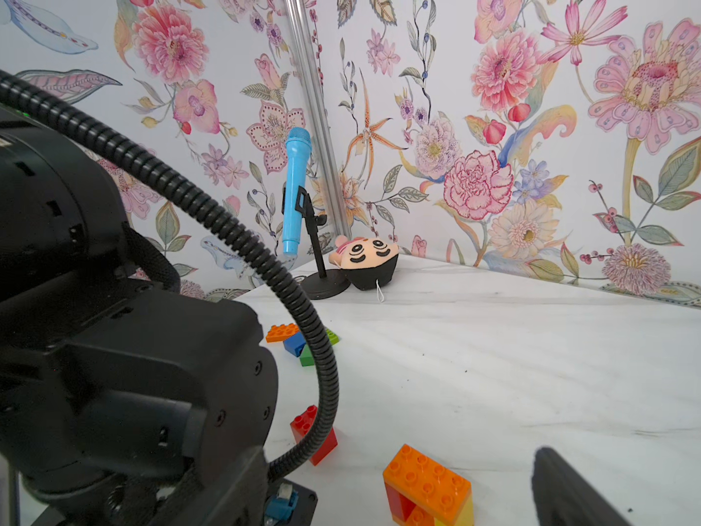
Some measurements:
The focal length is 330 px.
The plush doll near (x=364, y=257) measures 0.09 m across.
